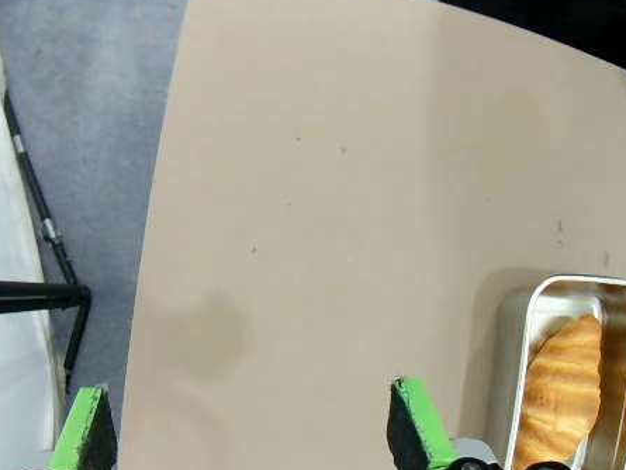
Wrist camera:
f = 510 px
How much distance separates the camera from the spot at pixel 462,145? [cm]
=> 37.9 cm from the camera.
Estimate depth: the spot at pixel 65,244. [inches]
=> It's about 46.0 in away.
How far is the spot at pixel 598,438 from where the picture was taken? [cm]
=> About 35.9 cm.
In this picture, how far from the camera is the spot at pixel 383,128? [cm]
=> Maybe 37.0 cm.
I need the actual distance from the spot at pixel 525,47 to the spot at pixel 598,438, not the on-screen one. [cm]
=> That's roughly 33.5 cm.
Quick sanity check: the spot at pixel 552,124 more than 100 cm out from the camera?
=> nope
